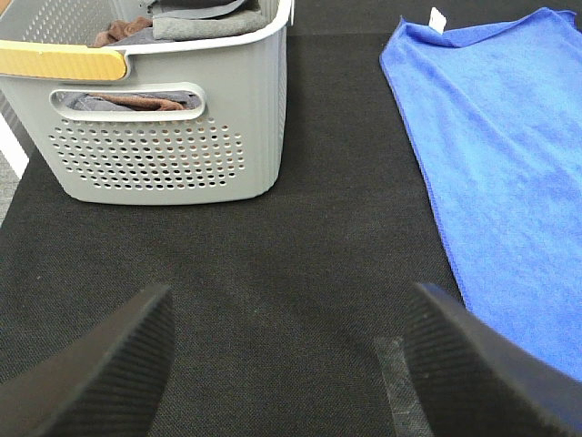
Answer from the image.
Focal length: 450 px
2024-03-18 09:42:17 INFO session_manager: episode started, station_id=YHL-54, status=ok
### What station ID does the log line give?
The station ID in the log line is YHL-54.

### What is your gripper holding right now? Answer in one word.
Nothing

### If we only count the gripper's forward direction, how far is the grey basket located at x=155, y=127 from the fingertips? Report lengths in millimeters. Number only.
293

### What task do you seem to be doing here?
I seem to be handling laundry, perhaps folding or sorting cloths.

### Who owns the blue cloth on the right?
I can't tell from the photo who owns it.

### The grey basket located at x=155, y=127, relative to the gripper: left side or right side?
left

